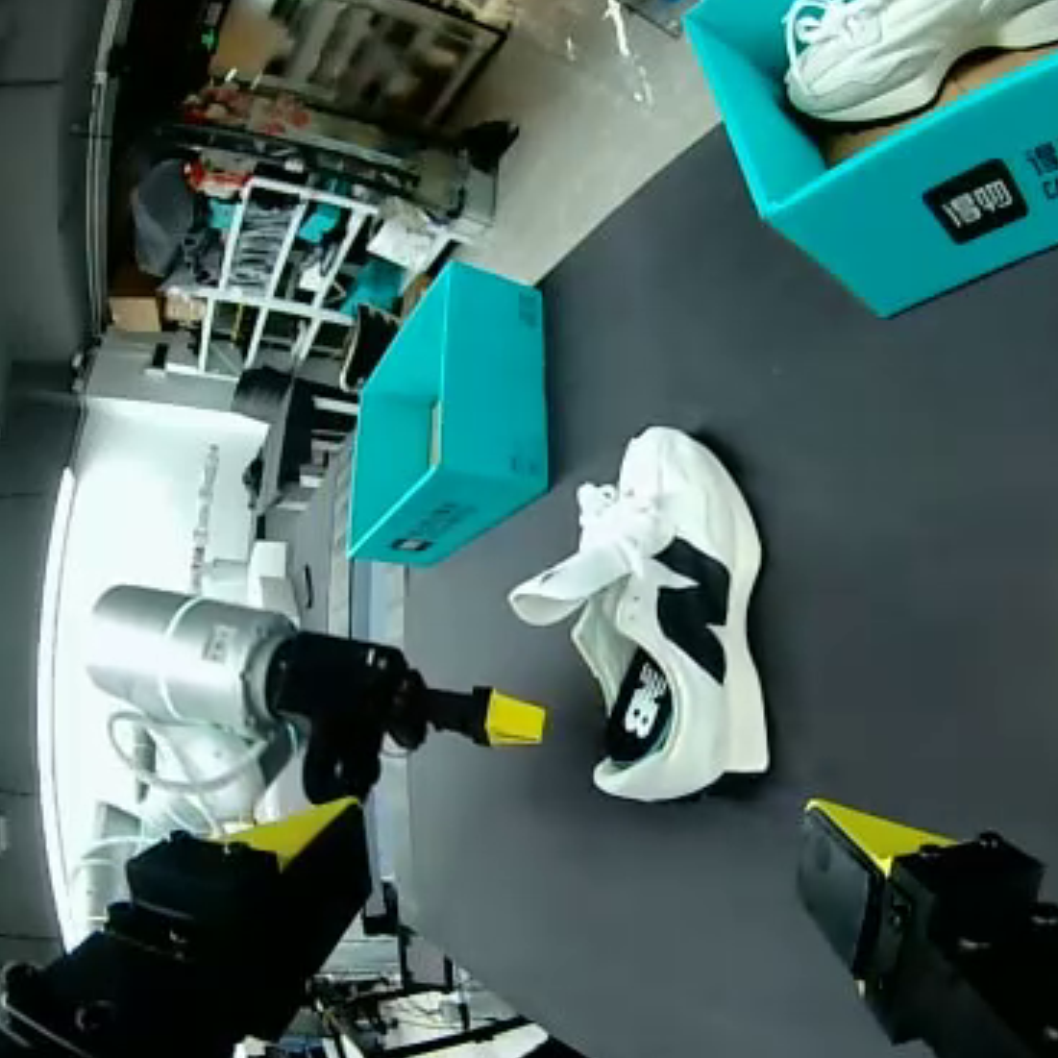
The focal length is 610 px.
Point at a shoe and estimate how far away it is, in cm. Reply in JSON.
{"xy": [678, 618], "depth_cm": 40.6}
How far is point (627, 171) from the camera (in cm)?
192.6
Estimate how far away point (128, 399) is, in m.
3.736
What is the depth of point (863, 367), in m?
0.374
